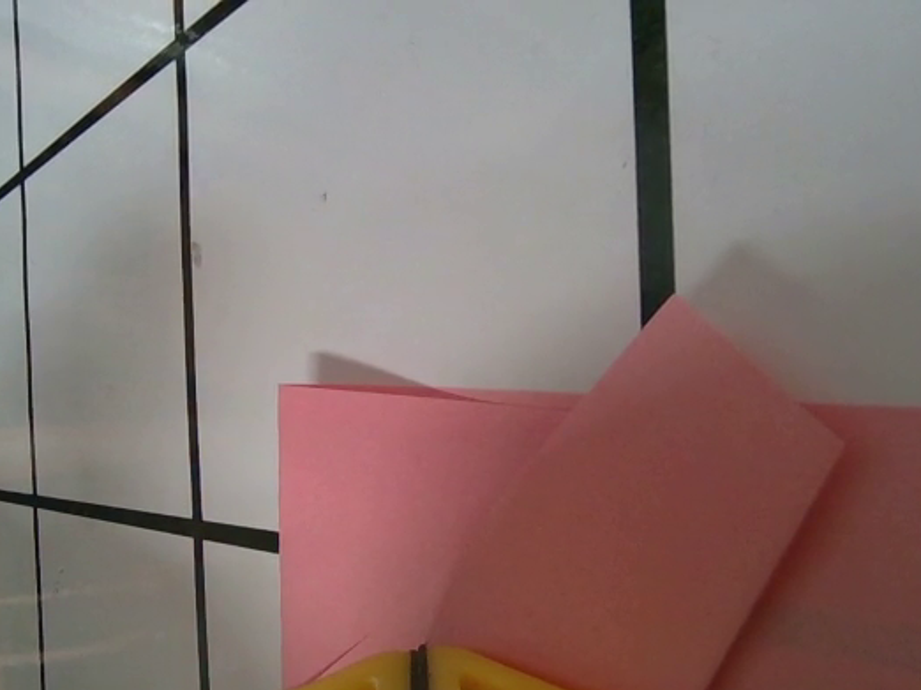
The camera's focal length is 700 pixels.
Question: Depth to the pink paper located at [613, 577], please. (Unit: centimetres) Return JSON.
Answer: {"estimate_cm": 7.3}

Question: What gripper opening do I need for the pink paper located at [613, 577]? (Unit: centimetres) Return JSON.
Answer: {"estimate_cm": 2.6}

